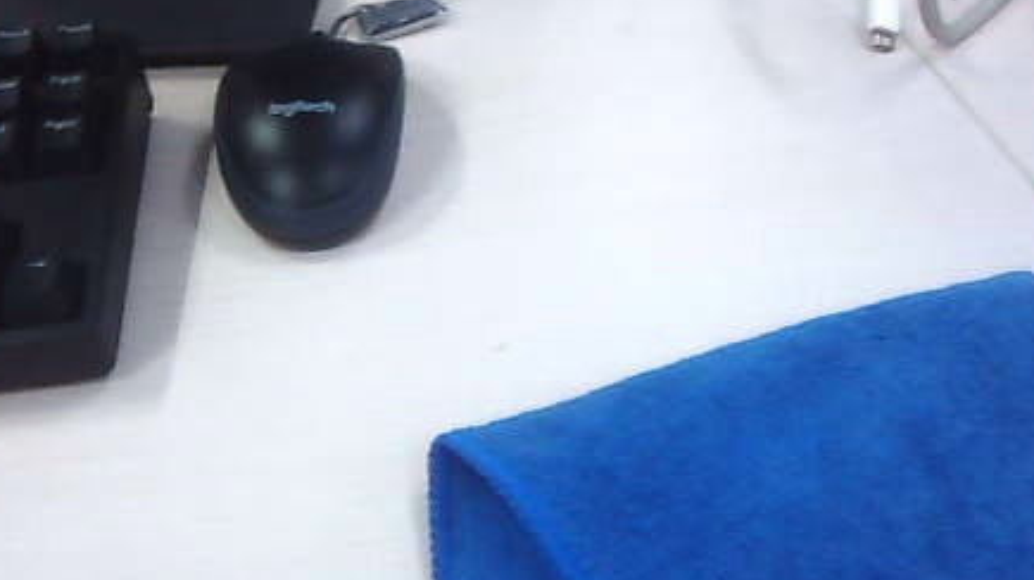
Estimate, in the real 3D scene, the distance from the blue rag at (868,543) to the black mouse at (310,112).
The blue rag at (868,543) and the black mouse at (310,112) are 19.4cm apart.
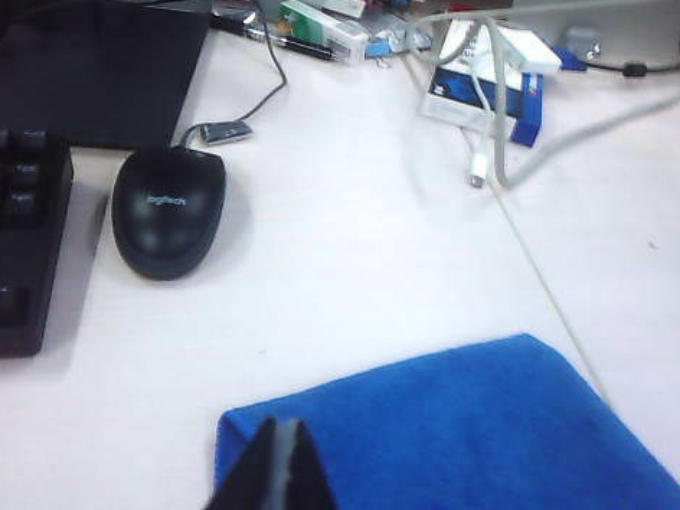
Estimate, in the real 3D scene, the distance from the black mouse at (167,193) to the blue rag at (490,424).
The black mouse at (167,193) and the blue rag at (490,424) are 20.6cm apart.
